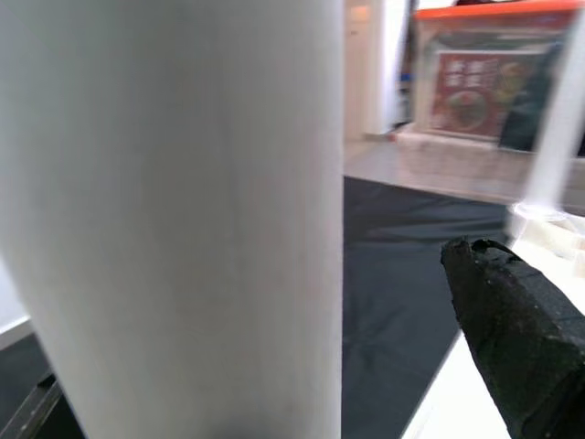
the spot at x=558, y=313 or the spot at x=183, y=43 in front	The spot at x=183, y=43.
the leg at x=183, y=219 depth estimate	5 cm.
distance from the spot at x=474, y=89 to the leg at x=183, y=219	91 cm.
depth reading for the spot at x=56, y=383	6 cm.
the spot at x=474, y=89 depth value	81 cm.
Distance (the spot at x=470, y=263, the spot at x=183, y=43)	7 cm.
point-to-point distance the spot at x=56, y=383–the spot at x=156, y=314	3 cm.
